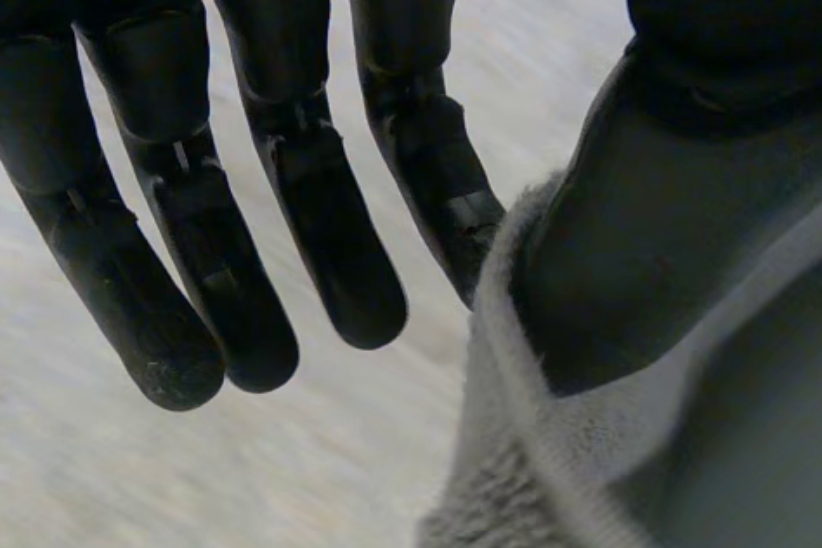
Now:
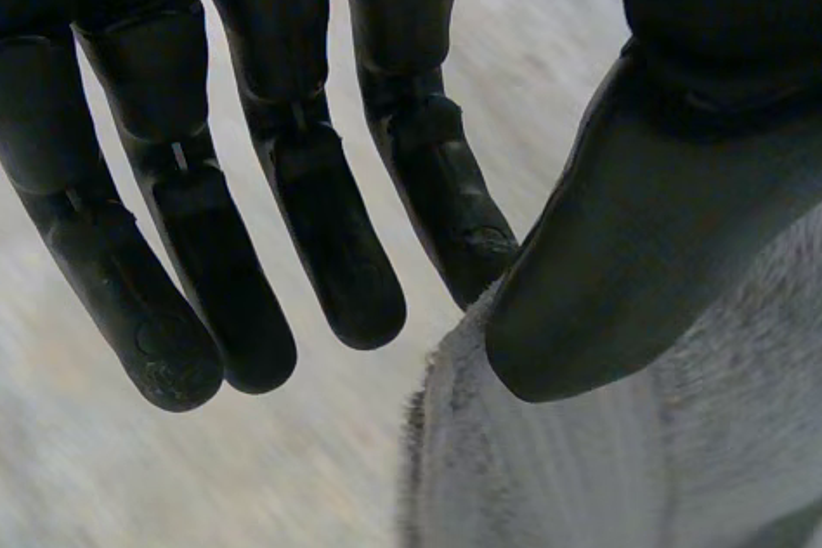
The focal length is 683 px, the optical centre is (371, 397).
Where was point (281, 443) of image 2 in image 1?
[77, 527]
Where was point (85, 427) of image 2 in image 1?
out of view
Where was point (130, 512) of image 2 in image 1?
out of view
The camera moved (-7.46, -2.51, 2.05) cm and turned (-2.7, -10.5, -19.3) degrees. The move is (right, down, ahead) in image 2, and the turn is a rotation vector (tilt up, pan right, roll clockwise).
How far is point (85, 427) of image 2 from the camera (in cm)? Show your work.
In image 1: out of view, so can't triangulate
Depth ≈ 52.3 cm
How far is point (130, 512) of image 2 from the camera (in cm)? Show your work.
In image 1: out of view, so can't triangulate
Depth ≈ 52.2 cm
